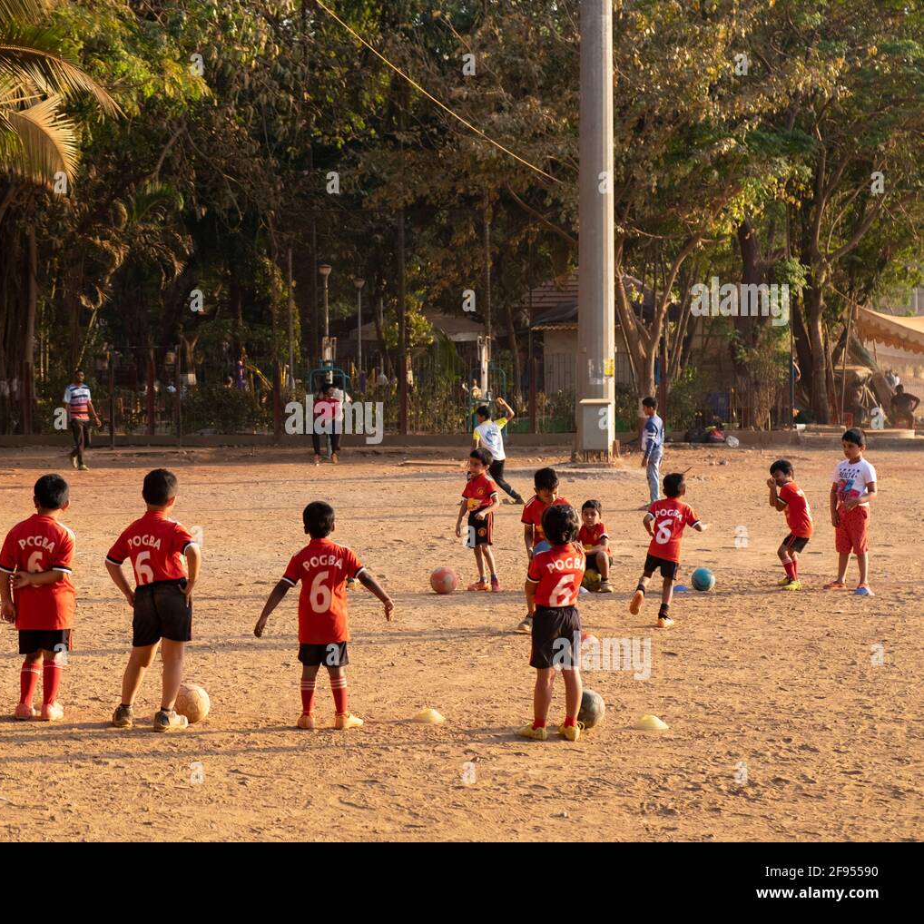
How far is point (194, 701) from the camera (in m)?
7.941
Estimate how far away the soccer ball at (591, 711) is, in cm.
778.9
